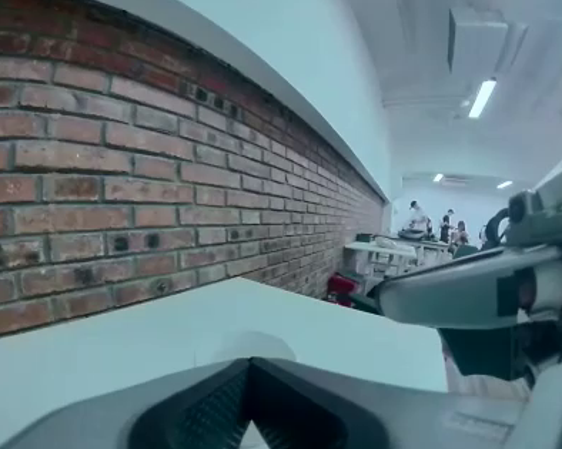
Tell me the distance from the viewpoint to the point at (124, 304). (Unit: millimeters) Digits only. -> 385
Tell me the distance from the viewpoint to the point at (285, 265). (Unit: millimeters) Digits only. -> 1018
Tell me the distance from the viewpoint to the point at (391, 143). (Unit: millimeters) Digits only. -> 3933
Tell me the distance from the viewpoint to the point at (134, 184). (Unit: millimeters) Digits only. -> 413
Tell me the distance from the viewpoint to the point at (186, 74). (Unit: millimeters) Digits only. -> 511
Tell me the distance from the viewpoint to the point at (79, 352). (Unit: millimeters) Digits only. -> 211
